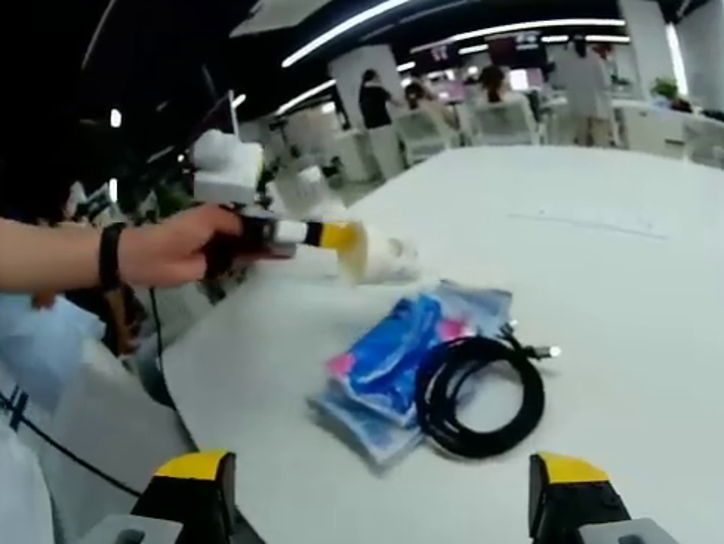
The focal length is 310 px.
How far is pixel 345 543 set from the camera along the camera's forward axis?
16.4 centimetres

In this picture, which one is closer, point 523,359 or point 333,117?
point 523,359

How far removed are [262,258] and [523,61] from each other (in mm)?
3366

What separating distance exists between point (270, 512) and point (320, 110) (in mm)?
5214

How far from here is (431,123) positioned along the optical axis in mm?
2532

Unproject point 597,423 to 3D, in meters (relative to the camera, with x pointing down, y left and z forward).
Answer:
(0.111, -0.183, 0.171)

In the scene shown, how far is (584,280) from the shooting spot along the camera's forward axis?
30.8cm

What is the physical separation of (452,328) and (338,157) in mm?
4140

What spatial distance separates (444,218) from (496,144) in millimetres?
2042

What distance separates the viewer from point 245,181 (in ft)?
0.912

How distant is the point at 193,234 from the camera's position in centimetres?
25.9

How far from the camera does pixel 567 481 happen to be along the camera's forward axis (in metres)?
0.063

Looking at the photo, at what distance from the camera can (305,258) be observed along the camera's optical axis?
2.084 feet

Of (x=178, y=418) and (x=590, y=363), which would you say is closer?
(x=590, y=363)

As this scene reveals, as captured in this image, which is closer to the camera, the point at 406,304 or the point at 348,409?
the point at 348,409

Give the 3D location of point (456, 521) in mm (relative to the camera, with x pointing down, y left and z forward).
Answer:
(167, -64, 156)

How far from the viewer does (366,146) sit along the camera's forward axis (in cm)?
378.9

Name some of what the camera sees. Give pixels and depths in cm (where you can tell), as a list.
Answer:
- coiled cable (478, 395)
- packet (387, 368): 26.0 cm
